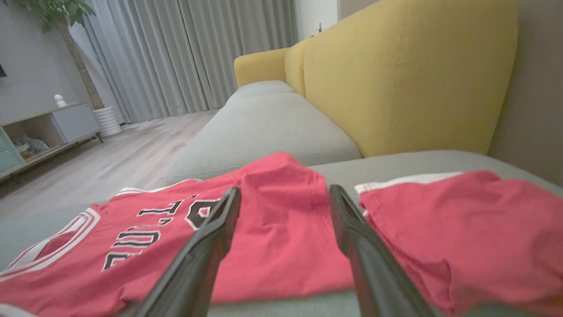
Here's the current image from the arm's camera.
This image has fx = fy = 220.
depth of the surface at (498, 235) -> 0.168 m.
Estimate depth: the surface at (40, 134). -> 1.999 m.
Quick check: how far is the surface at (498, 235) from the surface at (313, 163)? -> 0.417 m.
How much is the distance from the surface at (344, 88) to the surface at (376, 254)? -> 0.720 m.
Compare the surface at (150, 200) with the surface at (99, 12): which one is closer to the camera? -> The surface at (150, 200).
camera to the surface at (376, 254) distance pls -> 0.069 m.
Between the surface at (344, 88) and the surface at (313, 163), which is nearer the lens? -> The surface at (313, 163).
